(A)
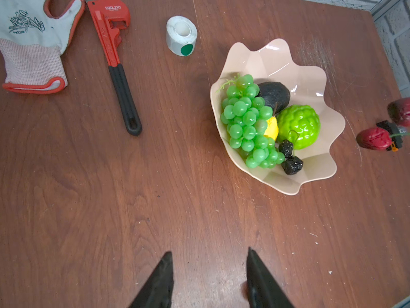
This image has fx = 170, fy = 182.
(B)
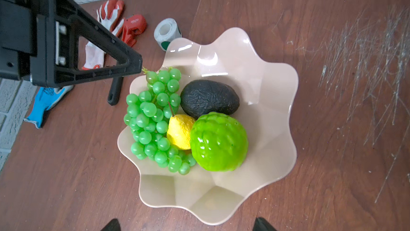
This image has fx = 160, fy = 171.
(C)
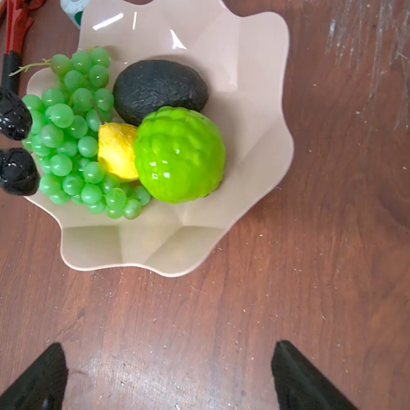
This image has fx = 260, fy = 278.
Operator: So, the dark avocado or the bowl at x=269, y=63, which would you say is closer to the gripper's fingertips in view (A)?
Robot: The dark avocado
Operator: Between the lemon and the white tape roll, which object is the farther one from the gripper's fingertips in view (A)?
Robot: The white tape roll
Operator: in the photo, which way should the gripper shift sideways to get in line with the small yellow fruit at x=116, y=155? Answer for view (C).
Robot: Left
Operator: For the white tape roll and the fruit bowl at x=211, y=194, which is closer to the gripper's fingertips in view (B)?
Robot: The fruit bowl
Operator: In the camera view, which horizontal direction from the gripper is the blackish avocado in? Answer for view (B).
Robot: Right
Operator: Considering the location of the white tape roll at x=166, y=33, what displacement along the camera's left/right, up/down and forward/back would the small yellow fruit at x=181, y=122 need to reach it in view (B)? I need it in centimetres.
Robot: 3.3 cm left, 18.2 cm up and 10.3 cm forward
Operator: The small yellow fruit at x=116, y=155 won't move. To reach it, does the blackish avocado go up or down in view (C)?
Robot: Down
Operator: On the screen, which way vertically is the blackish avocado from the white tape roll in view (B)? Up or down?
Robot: Down
